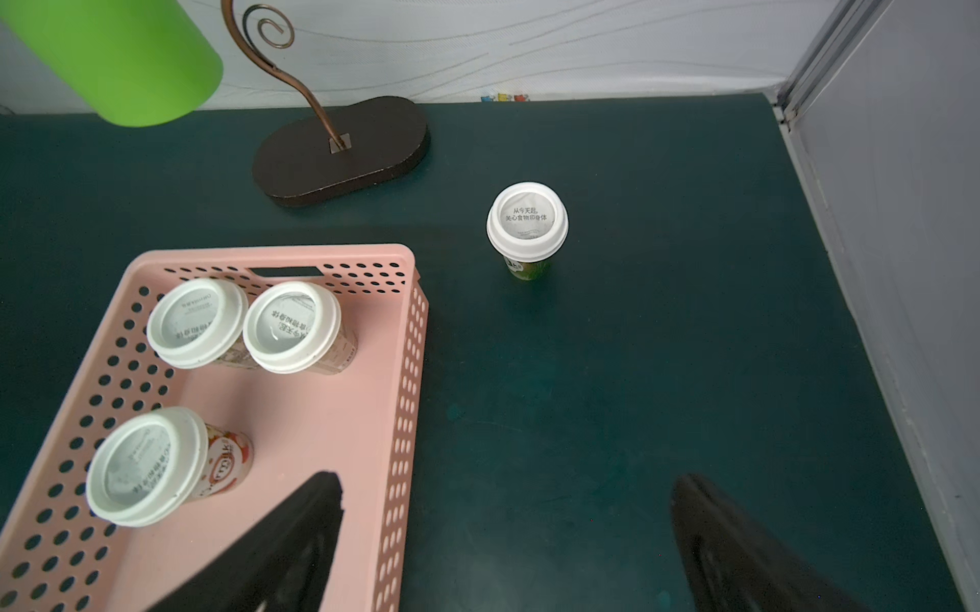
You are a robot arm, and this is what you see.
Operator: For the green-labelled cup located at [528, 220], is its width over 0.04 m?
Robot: Yes
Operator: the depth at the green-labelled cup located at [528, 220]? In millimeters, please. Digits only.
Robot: 307
